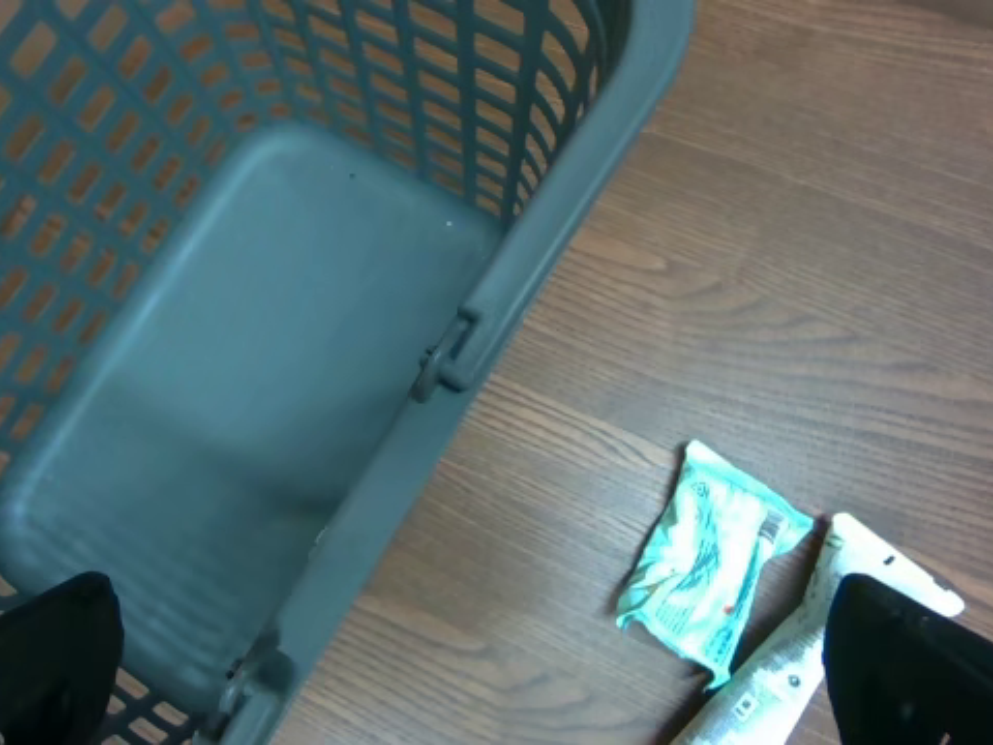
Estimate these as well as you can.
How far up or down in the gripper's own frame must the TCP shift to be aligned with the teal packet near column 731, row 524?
Down 18.6 centimetres.
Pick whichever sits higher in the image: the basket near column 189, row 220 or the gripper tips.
The basket near column 189, row 220.
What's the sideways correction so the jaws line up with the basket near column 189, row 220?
Left 19.0 centimetres.
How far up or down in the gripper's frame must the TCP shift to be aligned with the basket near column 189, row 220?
Down 3.7 centimetres.
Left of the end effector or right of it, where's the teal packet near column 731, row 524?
Right.
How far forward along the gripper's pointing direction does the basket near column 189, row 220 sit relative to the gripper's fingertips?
39.7 centimetres.
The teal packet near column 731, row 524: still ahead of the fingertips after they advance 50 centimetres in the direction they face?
No.
